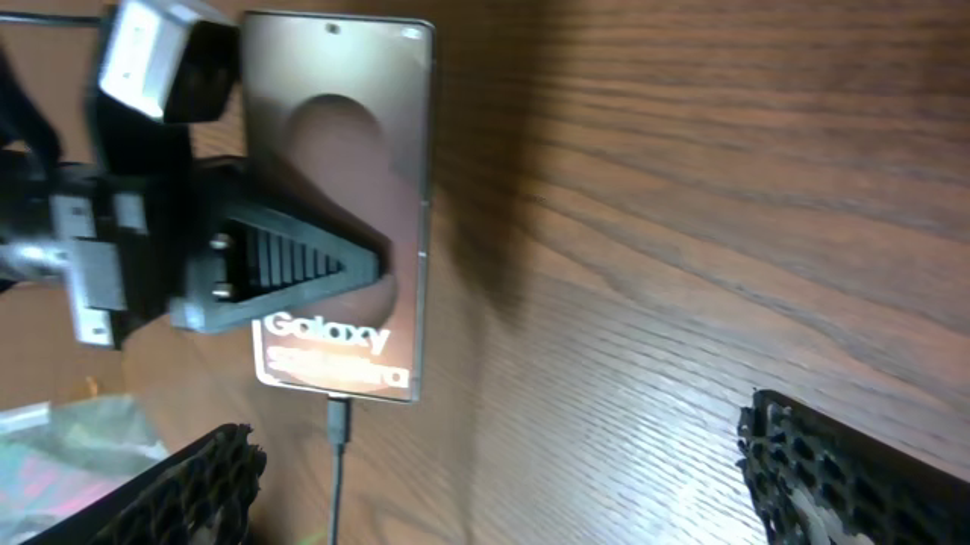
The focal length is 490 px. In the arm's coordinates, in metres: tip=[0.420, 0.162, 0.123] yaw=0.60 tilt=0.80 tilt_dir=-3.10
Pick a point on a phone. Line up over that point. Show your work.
Phone: pixel (338, 70)
Spot straight below the gripper: (700, 351)
Offset right in the image ≈ -0.101 m
Offset up in the image ≈ 0.106 m
Image right, in the arm's axes = (cos(yaw), sin(yaw)) = (cos(0.60), sin(0.60)) = (0.825, 0.565)
Image up, in the arm's axes = (-sin(yaw), cos(yaw)) = (-0.565, 0.825)
Move = offset right · image right + offset up · image up = -0.101 · (0.825, 0.565) + 0.106 · (-0.565, 0.825) = (-0.143, 0.030) m
Target = tip + move = (0.420, 0.162) + (-0.143, 0.030) = (0.277, 0.192) m
Distance to move = √((-0.143)² + 0.030²) = 0.146 m
Lined up before moving (within 0.02 m)? 0.146 ≥ 0.02, so no
